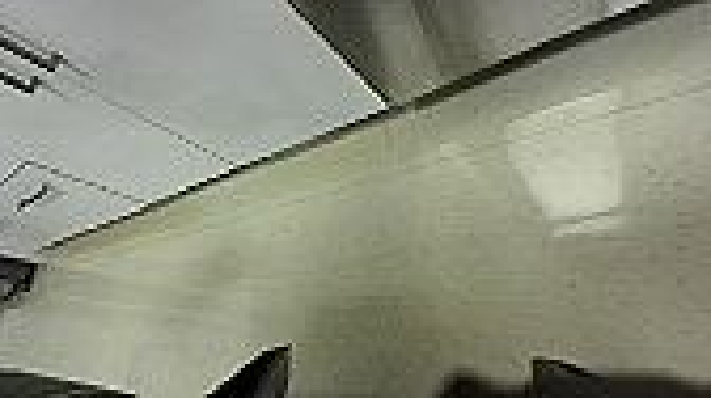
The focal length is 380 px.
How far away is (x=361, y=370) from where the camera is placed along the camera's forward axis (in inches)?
28.24

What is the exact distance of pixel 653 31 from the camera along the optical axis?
0.633 m

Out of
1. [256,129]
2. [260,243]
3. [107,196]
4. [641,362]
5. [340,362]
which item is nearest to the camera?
[641,362]

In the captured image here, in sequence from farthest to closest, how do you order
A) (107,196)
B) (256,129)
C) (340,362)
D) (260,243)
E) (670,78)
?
(107,196)
(260,243)
(256,129)
(340,362)
(670,78)

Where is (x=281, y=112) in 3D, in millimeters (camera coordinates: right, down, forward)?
(-154, -182, 805)

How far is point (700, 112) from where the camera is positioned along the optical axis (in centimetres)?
55.9

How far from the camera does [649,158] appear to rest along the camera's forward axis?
577mm

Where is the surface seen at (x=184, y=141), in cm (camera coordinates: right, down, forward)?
(-41.5, -13.8, 93.2)

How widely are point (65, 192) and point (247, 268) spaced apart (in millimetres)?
766

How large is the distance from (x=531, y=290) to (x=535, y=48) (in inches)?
18.29

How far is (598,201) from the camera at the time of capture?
23.52 inches

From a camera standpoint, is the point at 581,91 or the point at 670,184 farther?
the point at 581,91

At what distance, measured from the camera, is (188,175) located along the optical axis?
1114 millimetres

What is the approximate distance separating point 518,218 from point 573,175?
0.361 feet

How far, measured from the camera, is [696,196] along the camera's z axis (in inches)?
20.81

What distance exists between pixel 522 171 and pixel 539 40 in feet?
0.714

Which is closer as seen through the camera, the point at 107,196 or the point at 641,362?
the point at 641,362

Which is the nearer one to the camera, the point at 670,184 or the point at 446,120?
the point at 670,184

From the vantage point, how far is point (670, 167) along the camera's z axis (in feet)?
1.829

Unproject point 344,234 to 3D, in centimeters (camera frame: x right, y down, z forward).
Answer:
(-2.1, 8.2, 85.5)

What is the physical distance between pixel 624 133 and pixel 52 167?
4.583ft

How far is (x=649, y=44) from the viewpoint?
0.629 m

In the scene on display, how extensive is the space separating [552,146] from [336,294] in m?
0.505
